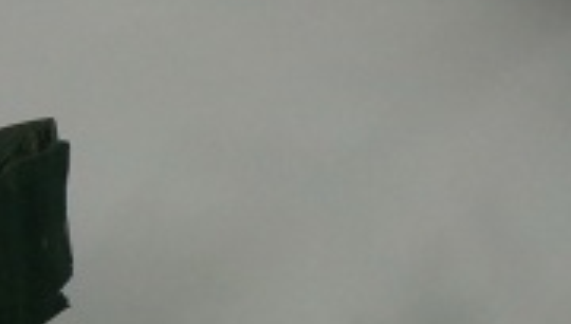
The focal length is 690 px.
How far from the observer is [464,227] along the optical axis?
0.202 m

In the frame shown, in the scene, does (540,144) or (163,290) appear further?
(540,144)

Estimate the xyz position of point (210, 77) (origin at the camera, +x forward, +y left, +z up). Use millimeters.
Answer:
(220, 23, 27)

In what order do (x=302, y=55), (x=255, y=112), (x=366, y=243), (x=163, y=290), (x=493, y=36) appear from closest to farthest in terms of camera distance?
1. (x=163, y=290)
2. (x=366, y=243)
3. (x=255, y=112)
4. (x=302, y=55)
5. (x=493, y=36)

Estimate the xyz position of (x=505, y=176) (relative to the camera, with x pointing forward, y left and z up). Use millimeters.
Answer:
(219, -71, -5)

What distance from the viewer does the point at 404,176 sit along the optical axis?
21.0 cm

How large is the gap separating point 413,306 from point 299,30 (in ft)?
0.363

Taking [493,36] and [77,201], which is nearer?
[77,201]

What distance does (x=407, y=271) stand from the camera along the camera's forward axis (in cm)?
18.8

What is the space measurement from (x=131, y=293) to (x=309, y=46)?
0.112 meters

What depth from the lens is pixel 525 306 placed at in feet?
0.616

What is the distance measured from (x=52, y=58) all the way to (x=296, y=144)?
0.078 metres

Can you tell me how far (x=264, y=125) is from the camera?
8.33 inches

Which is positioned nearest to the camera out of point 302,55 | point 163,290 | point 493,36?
point 163,290

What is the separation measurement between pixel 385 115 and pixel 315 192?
43 mm

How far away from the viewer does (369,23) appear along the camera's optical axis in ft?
0.843

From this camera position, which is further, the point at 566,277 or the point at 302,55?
the point at 302,55

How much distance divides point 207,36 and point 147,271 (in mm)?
92

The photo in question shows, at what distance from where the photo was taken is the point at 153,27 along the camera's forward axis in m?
0.230

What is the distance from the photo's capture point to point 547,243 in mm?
205

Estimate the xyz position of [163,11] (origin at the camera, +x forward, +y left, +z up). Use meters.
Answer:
(0.237, 0.042, 0.052)

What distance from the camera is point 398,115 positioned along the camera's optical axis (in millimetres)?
227

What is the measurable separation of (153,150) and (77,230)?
3.3 centimetres
